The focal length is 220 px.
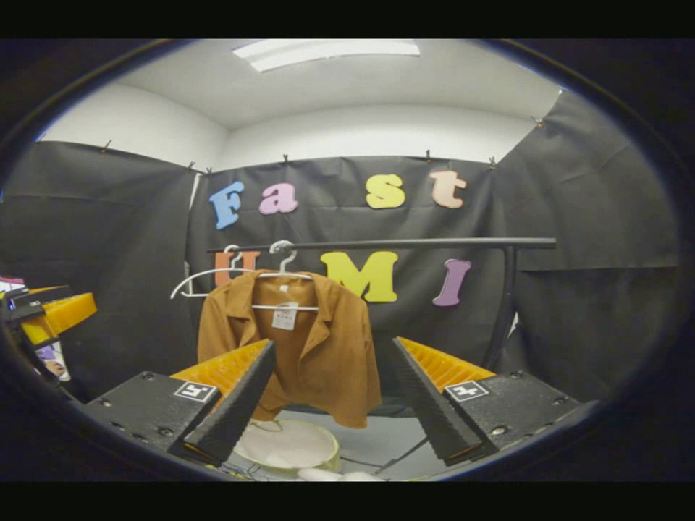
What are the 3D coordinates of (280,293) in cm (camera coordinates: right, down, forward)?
(-15.6, 8.6, 49.3)

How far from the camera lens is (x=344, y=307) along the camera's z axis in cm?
49.9

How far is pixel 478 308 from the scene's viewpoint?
87.7cm

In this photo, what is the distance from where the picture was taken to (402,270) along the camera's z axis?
0.96m

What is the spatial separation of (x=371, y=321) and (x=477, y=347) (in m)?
0.59

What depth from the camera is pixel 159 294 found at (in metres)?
0.77

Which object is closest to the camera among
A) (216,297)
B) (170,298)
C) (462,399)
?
(462,399)

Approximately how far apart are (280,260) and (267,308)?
61.1 centimetres

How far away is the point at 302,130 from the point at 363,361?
1.54m

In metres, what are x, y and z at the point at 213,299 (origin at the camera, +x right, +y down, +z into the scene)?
(-0.308, 0.096, 0.427)

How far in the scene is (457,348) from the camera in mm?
901

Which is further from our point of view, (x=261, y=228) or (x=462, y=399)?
(x=261, y=228)

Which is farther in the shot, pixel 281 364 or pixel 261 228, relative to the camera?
pixel 261 228

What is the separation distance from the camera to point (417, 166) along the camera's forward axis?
93.6 centimetres

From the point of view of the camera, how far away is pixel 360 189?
98.6 cm

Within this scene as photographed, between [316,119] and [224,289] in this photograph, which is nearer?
[224,289]

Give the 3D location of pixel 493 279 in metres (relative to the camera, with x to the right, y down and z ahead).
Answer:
(0.700, 0.084, 0.857)

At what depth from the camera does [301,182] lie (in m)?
1.02

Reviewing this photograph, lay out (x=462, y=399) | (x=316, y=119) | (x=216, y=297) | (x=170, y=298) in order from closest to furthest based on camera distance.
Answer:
(x=462, y=399) < (x=216, y=297) < (x=170, y=298) < (x=316, y=119)

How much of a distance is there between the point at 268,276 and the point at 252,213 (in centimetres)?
71.0

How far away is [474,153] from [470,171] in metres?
0.32

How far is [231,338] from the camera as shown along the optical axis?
41.5 cm

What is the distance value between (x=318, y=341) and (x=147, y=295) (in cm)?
98.5
